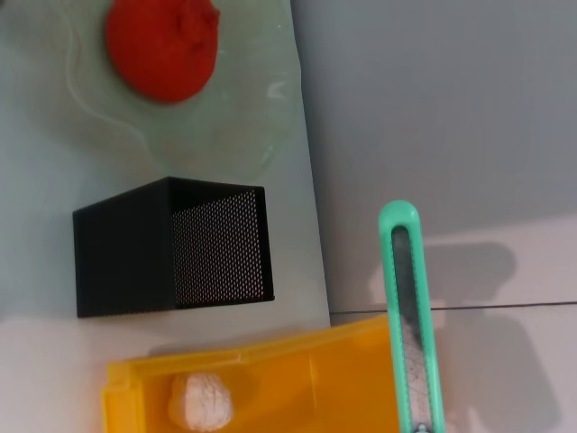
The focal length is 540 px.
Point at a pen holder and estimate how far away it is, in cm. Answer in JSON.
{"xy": [172, 249], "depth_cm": 28.6}
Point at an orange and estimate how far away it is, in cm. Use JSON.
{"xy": [162, 46], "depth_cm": 37.3}
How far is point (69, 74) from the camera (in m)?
0.38
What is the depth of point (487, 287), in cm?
43.8
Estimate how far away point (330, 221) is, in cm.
55.1
